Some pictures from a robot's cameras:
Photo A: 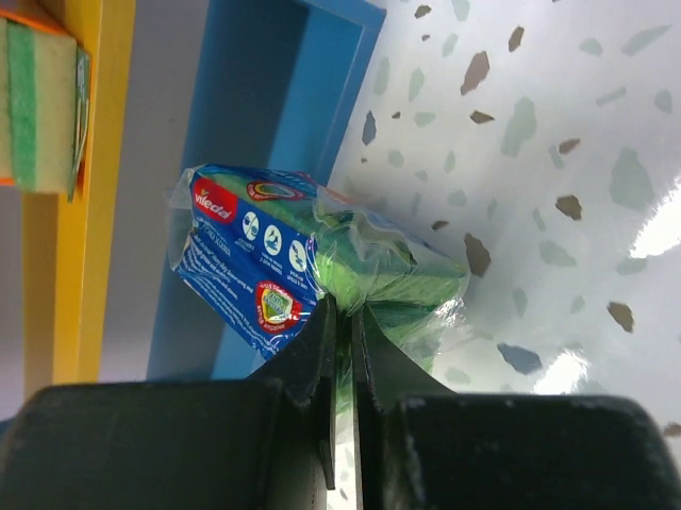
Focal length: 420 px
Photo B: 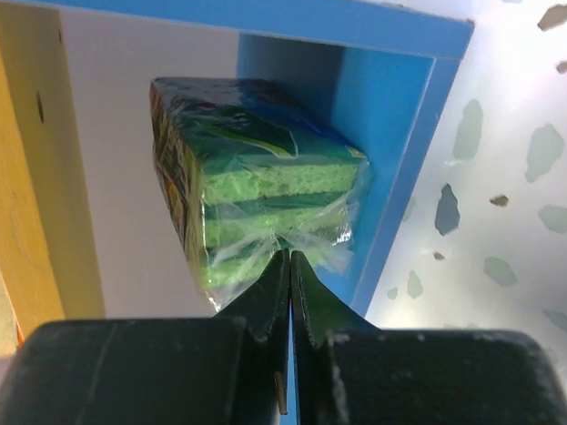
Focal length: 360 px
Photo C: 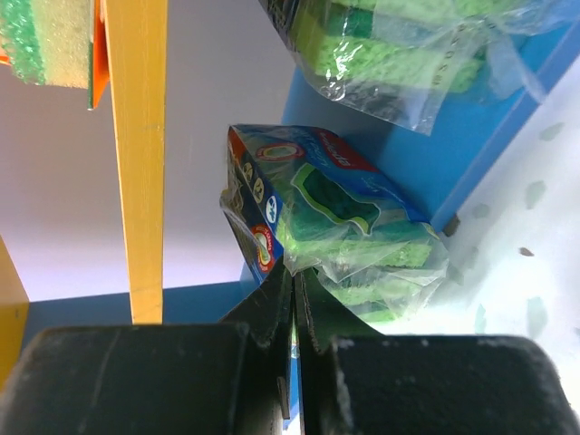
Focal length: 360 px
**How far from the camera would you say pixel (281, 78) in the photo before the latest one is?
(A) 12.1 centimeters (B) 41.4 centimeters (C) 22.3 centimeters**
C

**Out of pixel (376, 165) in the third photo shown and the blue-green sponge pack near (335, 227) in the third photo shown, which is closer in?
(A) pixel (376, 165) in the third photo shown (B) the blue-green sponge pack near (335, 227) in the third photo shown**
B

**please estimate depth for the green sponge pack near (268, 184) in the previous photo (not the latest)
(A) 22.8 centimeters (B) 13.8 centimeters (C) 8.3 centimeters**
B

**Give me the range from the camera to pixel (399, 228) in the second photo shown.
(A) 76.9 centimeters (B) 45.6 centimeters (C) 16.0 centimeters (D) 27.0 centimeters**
C

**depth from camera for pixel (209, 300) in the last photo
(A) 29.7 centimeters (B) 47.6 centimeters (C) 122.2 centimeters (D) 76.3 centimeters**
B

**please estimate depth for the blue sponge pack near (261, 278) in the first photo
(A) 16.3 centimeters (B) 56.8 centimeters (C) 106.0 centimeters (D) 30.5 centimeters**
A

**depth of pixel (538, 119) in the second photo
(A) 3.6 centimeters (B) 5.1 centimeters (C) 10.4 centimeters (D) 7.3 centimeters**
C

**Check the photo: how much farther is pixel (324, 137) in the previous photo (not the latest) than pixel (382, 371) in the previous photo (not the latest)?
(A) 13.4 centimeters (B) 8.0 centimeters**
A

